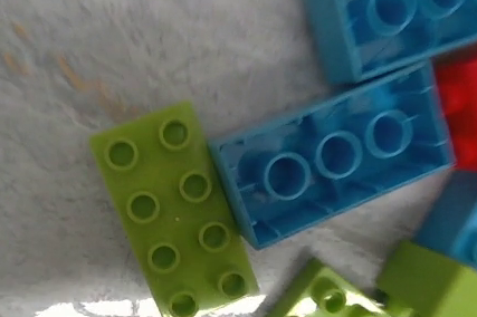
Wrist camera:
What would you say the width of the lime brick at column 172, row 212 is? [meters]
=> 0.031 meters
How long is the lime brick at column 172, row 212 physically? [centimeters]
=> 6.1 centimeters
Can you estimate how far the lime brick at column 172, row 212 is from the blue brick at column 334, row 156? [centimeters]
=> 5.0 centimeters
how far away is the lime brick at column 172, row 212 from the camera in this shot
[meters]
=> 0.130 meters
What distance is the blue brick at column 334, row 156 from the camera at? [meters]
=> 0.127 meters
